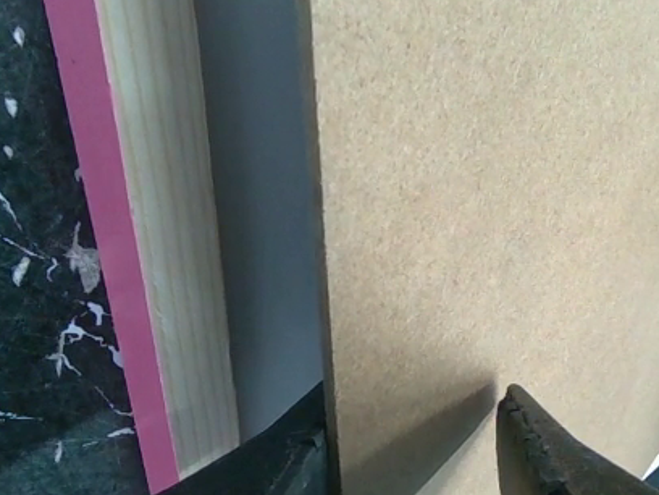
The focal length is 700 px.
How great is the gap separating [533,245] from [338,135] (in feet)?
0.23

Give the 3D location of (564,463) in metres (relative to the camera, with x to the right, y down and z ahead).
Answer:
(0.032, 0.029, 0.090)

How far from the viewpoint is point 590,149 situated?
152mm

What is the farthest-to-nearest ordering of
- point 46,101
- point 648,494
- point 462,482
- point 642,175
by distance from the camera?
1. point 642,175
2. point 462,482
3. point 46,101
4. point 648,494

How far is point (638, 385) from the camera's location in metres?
0.26

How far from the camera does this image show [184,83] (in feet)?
0.42

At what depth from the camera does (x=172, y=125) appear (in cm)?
12.8

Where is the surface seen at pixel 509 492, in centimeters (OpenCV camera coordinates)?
(3.2, 4.4, 11.9)

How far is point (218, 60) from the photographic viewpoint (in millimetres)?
125

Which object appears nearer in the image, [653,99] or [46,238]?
[46,238]

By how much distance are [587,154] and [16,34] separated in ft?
0.36

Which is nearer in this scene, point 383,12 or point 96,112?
point 383,12

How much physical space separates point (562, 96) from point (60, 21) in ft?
0.29

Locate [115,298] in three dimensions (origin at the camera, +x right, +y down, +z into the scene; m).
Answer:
(-0.040, 0.010, 0.140)

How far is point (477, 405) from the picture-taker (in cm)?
14.8

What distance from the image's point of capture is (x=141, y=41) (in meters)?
0.12

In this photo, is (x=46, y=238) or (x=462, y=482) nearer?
(x=46, y=238)

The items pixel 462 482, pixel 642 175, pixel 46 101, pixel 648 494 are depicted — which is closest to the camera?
pixel 648 494

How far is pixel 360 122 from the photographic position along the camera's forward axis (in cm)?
9.4

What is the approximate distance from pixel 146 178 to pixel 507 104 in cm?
6.5

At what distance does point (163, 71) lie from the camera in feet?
0.40

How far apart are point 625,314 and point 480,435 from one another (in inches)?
3.40

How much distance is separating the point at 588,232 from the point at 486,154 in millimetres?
60
